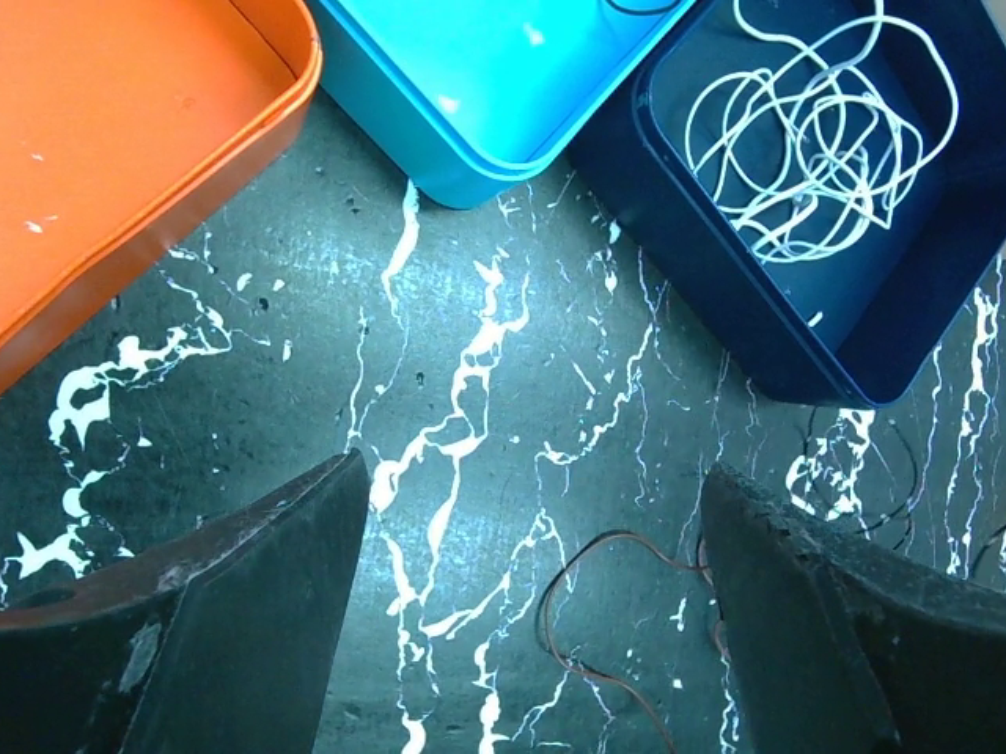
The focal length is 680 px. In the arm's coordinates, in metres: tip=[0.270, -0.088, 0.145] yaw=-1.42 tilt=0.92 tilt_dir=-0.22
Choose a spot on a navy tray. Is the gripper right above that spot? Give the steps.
Navy tray: pixel (882, 294)
Spot straight below the gripper: (391, 415)
Error right in the picture ≈ 0.260 m
Error up in the picture ≈ 0.057 m
Picture right, in the arm's axes = (cos(yaw), sin(yaw)) = (cos(-1.42), sin(-1.42)) = (0.150, -0.989)
Picture up, in the arm's axes = (-sin(yaw), cos(yaw)) = (0.989, 0.150)
Move = error right × picture right + error up × picture up = 0.260 × (0.150, -0.989) + 0.057 × (0.989, 0.150) = (0.095, -0.249) m
New position = tip + move = (0.270, -0.088) + (0.095, -0.249) = (0.365, -0.337) m
Distance to move = √(0.095² + (-0.249)²) = 0.267 m
Lined up (within 0.02 m)? 0.267 ≥ 0.02, so no
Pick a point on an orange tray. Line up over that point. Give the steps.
Orange tray: pixel (91, 117)
Spot straight below the gripper: (391, 415)
Error right in the picture ≈ -0.098 m
Error up in the picture ≈ 0.102 m
Picture right, in the arm's axes = (cos(yaw), sin(yaw)) = (cos(-1.42), sin(-1.42)) = (0.150, -0.989)
Picture up, in the arm's axes = (-sin(yaw), cos(yaw)) = (0.989, 0.150)
Move = error right × picture right + error up × picture up = -0.098 × (0.150, -0.989) + 0.102 × (0.989, 0.150) = (0.086, 0.112) m
New position = tip + move = (0.270, -0.088) + (0.086, 0.112) = (0.356, 0.024) m
Distance to move = √(0.086² + 0.112²) = 0.141 m
Lined up to begin with (within 0.02 m)? 0.141 ≥ 0.02, so no
